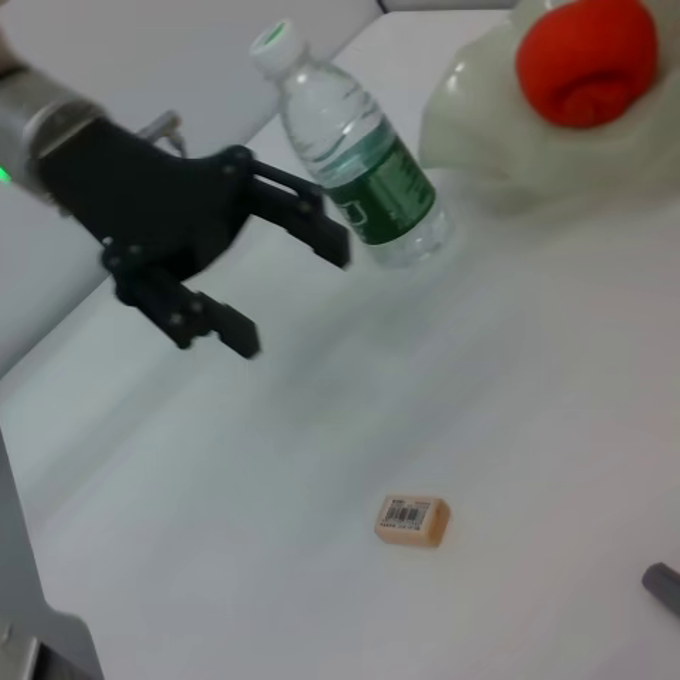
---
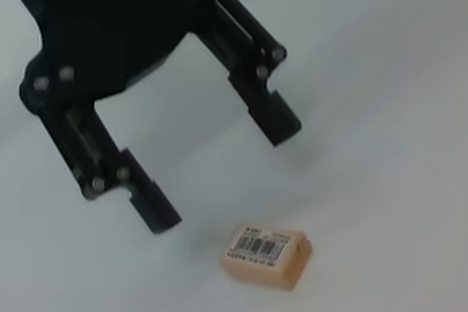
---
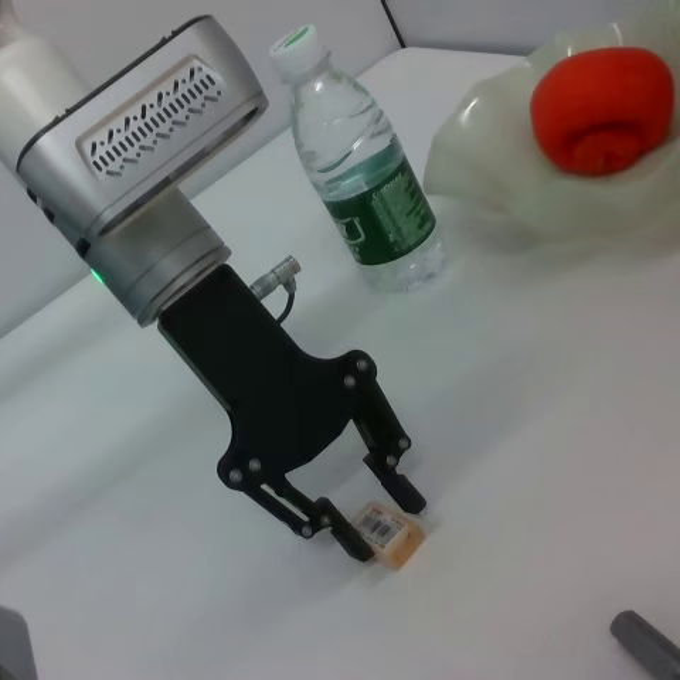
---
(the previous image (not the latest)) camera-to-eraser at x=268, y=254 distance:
400 millimeters
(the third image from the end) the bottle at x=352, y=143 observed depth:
537 millimeters
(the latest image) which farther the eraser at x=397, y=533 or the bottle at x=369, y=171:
the bottle
